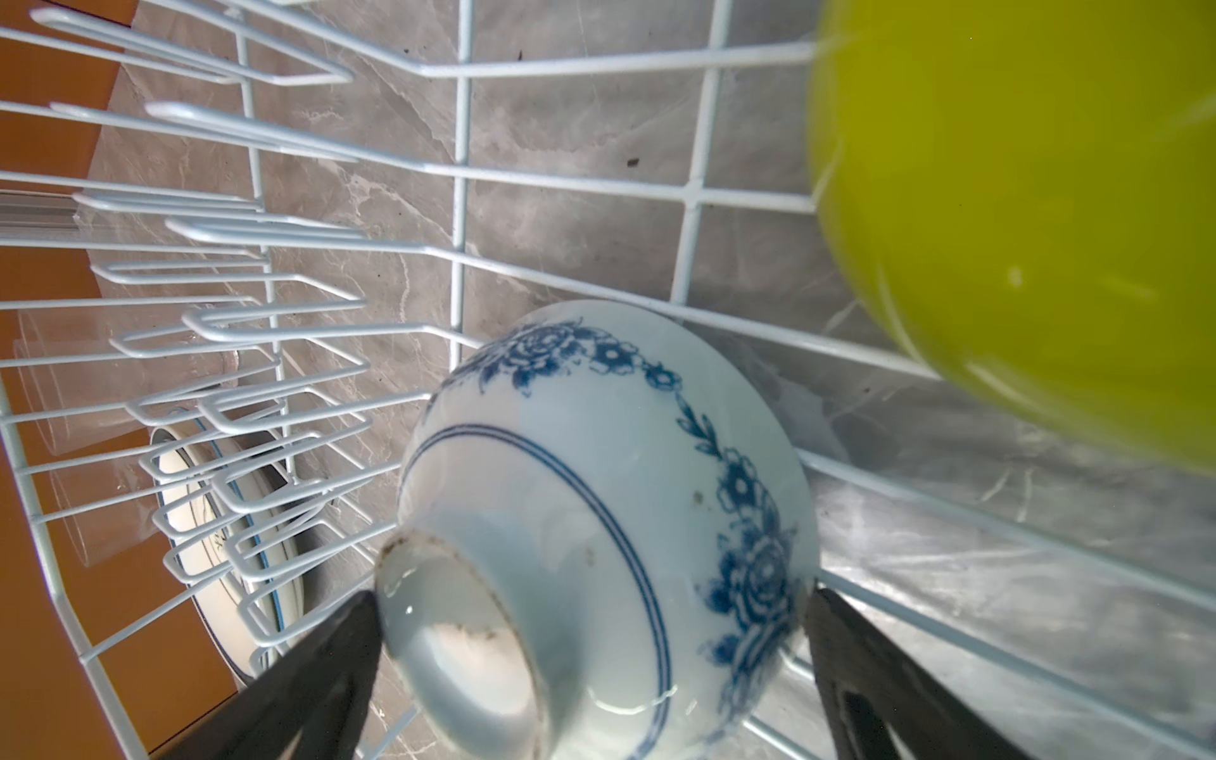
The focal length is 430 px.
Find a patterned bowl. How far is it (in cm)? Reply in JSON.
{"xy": [601, 558], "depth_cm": 7.4}
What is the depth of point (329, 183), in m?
0.218
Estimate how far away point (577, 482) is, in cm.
7.6
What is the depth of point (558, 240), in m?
0.151
